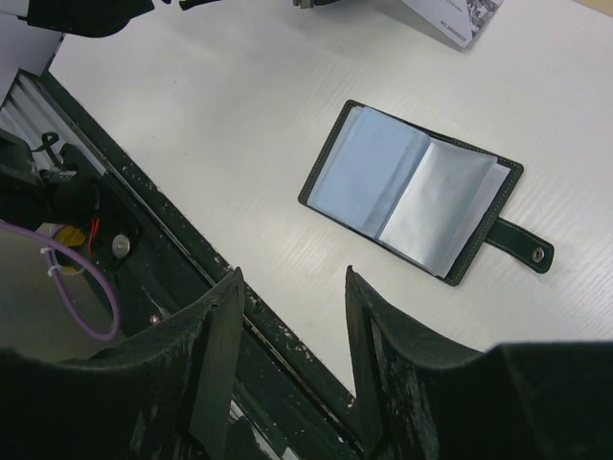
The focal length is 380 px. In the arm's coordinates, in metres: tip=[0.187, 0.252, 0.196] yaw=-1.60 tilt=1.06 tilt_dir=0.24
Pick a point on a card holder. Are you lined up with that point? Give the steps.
Card holder: at (533, 251)
Going straight down, the gripper lands at: (396, 280)
Error right in the picture ≈ 0.100 m
Error up in the picture ≈ 0.018 m
Picture right, in the arm's axes = (cos(yaw), sin(yaw)) = (cos(-1.60), sin(-1.60)) = (-0.029, -1.000)
Picture up, in the arm's axes = (-sin(yaw), cos(yaw)) = (1.000, -0.029)
Move = error right × picture right + error up × picture up = 0.100 × (-0.029, -1.000) + 0.018 × (1.000, -0.029) = (0.015, -0.101) m
New position = tip + move = (0.187, 0.252) + (0.015, -0.101) = (0.202, 0.151) m
Distance to move = √(0.015² + (-0.101)²) = 0.102 m
Lined up (within 0.02 m)? 0.102 ≥ 0.02, so no
